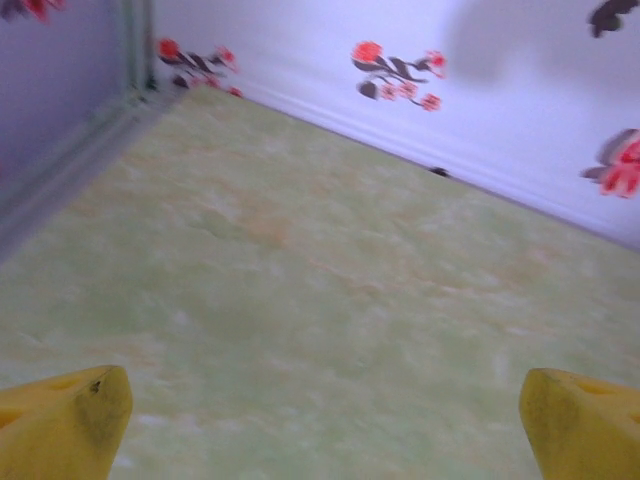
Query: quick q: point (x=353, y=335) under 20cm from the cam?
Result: no
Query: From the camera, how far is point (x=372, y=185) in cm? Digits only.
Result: 45.5
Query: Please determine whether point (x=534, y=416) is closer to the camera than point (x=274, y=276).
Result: yes
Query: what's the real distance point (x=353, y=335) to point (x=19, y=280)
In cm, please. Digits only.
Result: 24.6
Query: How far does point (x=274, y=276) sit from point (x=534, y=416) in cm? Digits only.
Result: 26.1
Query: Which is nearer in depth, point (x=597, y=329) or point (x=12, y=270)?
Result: point (x=12, y=270)
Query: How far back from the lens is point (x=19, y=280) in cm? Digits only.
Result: 27.2
